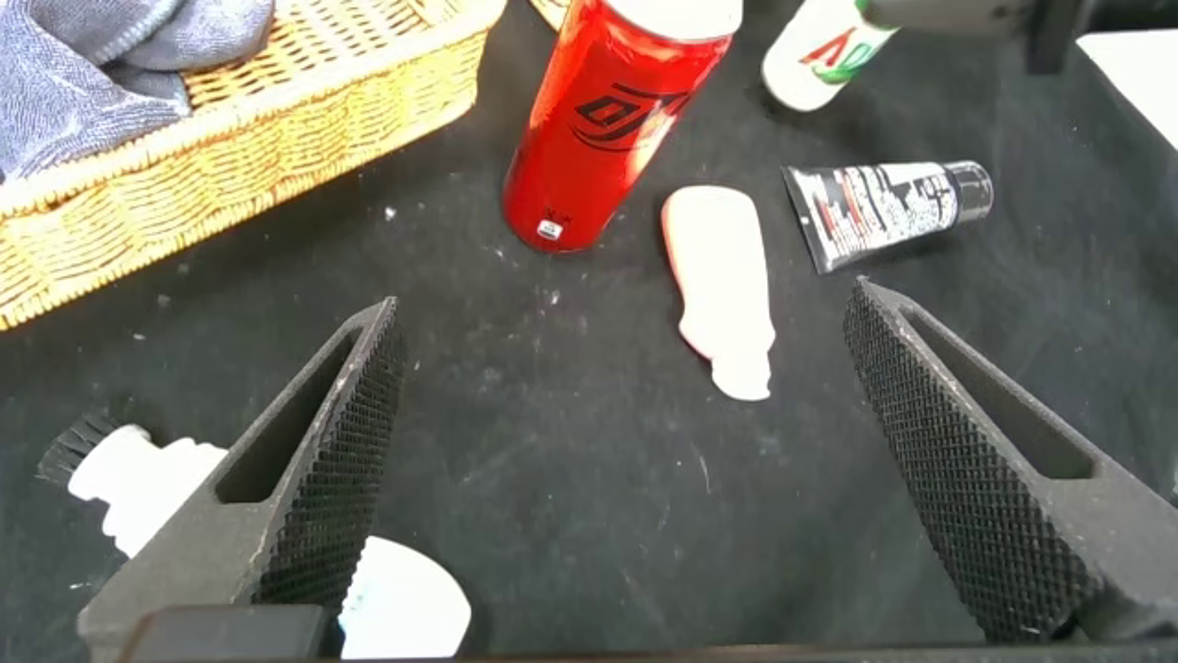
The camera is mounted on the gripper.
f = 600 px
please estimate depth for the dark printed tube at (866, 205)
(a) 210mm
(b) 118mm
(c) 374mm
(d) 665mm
c
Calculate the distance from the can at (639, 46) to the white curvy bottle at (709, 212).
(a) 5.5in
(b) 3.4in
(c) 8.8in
a
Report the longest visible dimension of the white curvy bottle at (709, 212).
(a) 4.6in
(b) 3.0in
a
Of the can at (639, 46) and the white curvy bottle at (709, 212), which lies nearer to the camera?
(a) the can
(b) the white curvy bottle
a
